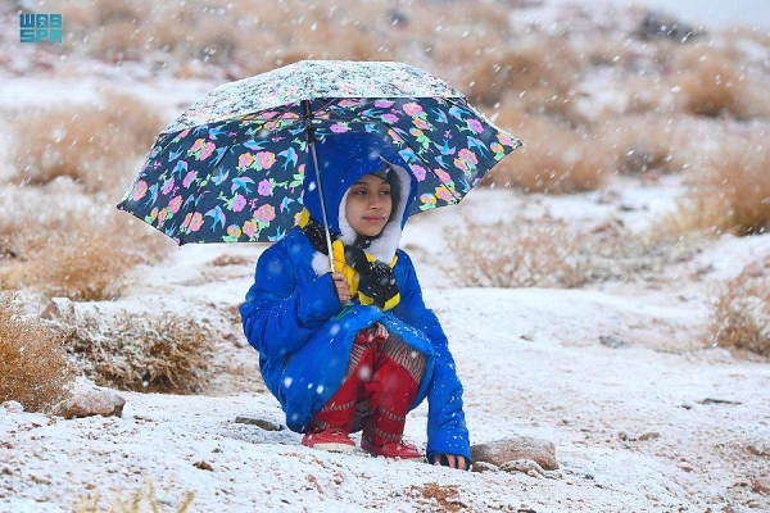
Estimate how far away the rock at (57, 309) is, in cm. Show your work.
Endpoints: (40, 313), (74, 307)
Physical size ≈ 17.9 cm
Apparent size = √((74 − 40)² + (313 − 307)²) = 35 px
Focal length ≈ 2040 px
Distance from the camera = focal length × physical size / apparent size = 2040 × 17.9 / 35 = 1043.3 cm
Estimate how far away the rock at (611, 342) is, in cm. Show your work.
Endpoints: (598, 339), (628, 344)
Physical size ≈ 20.9 cm
Apparent size = √((628 − 598)² + (344 − 339)²) = 30 px
Distance from the camera = focal length × physical size / apparent size = 2040 × 20.9 / 30 = 1421.2 cm
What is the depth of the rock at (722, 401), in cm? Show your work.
Endpoints: (698, 401), (741, 402)
Physical size ≈ 23.1 cm
Apparent size = √((741 − 698)² + (402 − 401)²) = 43 px
Distance from the camera = focal length × physical size / apparent size = 2040 × 23.1 / 43 = 1095.9 cm
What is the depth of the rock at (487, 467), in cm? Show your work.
Endpoints: (471, 467), (500, 467)
Physical size ≈ 10.3 cm
Apparent size = 500 − 471 = 29 px
Distance from the camera = focal length × physical size / apparent size = 2040 × 10.3 / 29 = 724.6 cm
